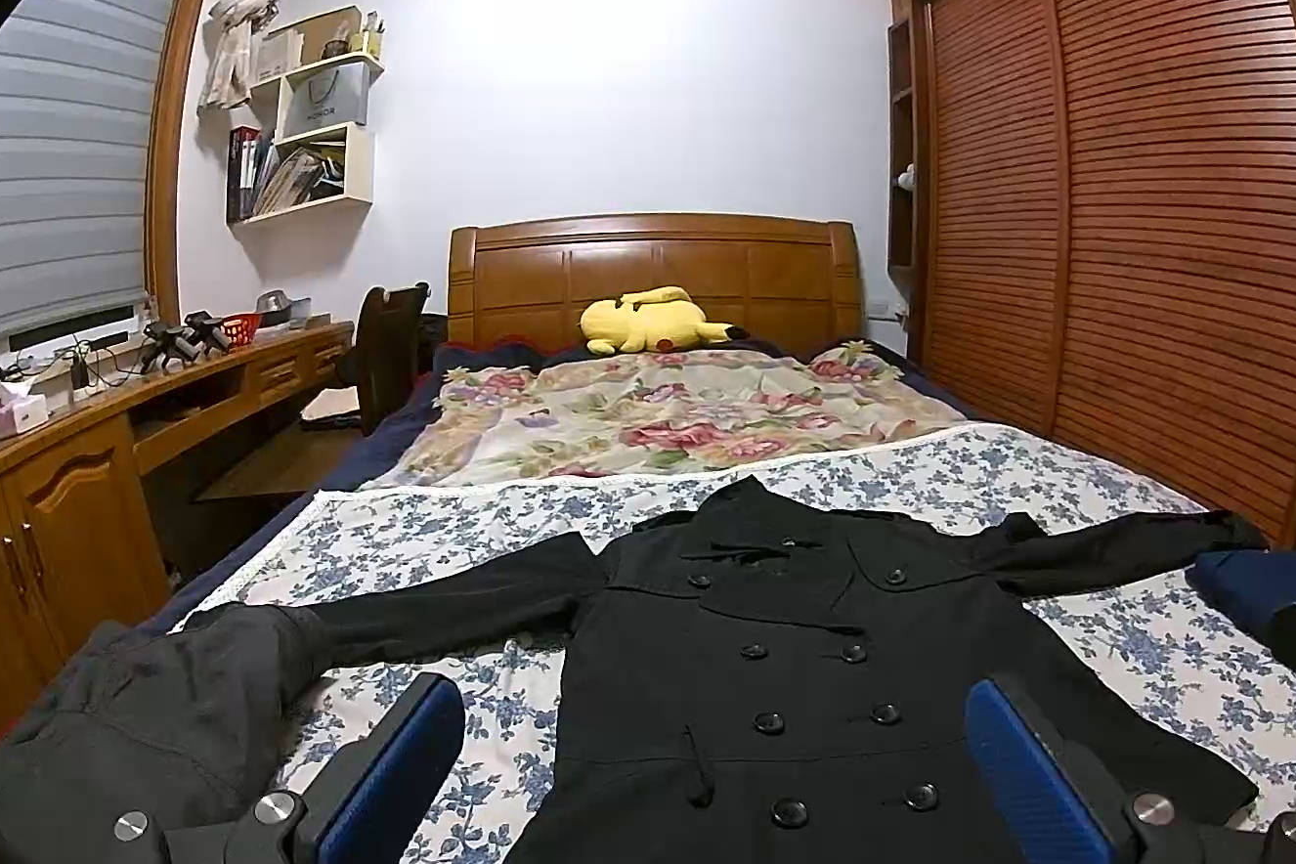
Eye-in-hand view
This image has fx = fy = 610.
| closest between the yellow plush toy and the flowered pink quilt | the flowered pink quilt |
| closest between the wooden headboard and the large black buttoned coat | the large black buttoned coat |
